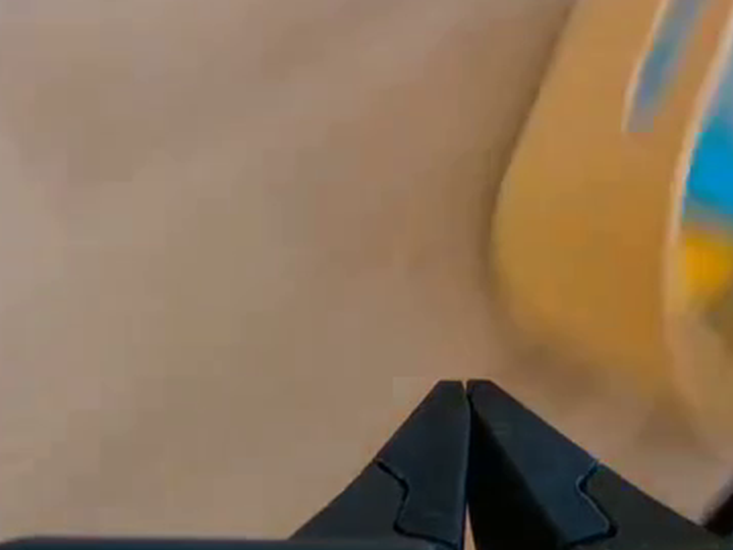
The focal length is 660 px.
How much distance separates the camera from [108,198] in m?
0.15

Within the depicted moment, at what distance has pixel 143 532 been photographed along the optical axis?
0.500 ft

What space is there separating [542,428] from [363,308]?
9.1 cm

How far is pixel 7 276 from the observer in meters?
0.14

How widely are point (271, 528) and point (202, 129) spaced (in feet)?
0.32

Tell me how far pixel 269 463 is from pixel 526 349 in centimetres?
8.0

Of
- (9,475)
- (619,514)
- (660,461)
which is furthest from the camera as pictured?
(660,461)

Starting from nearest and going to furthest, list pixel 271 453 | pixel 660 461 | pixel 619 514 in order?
pixel 619 514 → pixel 271 453 → pixel 660 461

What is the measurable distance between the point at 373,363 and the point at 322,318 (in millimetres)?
18

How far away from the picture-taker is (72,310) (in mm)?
147

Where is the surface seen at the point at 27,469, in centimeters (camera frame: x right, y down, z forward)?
(-7.3, 4.2, 14.4)

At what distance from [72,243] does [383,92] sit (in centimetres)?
8.4

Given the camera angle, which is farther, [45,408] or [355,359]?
[355,359]

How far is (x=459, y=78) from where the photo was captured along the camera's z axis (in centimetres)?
18.1

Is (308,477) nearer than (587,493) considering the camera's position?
No

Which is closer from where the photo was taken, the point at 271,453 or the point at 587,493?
the point at 587,493

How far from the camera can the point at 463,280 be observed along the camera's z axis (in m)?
0.18

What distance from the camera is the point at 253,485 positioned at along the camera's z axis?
0.16m

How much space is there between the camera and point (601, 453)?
20.1 cm

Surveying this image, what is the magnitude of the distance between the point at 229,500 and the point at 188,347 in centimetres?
3.9

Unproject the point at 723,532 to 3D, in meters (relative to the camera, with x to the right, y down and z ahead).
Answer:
(0.125, 0.090, 0.221)

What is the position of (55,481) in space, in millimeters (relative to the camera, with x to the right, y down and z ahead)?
(-68, 45, 145)

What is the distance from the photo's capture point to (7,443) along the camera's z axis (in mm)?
142
